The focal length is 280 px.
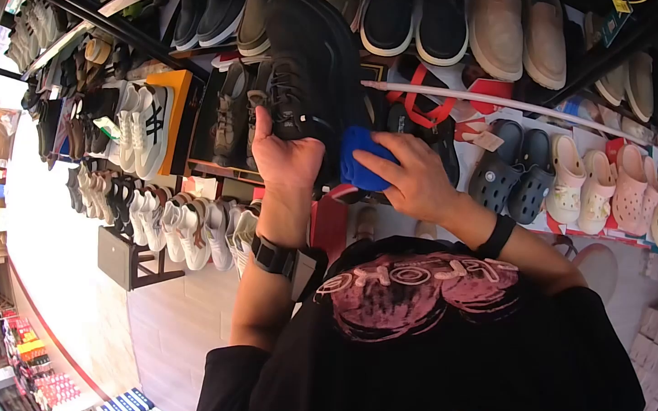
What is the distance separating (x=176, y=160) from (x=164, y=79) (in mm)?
263

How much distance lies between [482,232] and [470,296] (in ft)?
0.447

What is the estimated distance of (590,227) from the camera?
0.531 m

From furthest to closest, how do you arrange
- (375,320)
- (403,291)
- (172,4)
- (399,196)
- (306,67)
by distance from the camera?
(172,4) > (399,196) > (306,67) > (403,291) > (375,320)

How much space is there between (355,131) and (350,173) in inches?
2.11

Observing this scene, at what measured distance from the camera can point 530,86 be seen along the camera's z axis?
0.538 m

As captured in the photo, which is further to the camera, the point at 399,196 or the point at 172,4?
the point at 172,4

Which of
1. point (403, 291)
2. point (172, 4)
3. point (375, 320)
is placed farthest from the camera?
point (172, 4)

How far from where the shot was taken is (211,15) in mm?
489

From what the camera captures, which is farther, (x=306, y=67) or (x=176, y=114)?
(x=176, y=114)

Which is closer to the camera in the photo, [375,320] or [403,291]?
[375,320]

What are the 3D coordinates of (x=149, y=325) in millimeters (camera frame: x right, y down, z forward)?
(-1326, 887, 1601)

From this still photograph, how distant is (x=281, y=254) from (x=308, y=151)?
124mm

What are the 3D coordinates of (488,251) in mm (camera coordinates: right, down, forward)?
(205, 62, 315)

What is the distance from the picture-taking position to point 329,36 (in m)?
0.285

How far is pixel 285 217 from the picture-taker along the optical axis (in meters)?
0.317

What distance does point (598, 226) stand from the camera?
1.712 feet

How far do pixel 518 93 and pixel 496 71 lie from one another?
0.269m

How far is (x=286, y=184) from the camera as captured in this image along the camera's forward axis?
0.311m

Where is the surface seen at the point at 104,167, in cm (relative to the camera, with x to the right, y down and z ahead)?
(-120.1, -18.6, 112.0)

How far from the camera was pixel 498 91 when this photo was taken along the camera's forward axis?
0.552 metres

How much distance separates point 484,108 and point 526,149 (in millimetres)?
163

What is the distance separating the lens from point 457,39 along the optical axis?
0.401 m
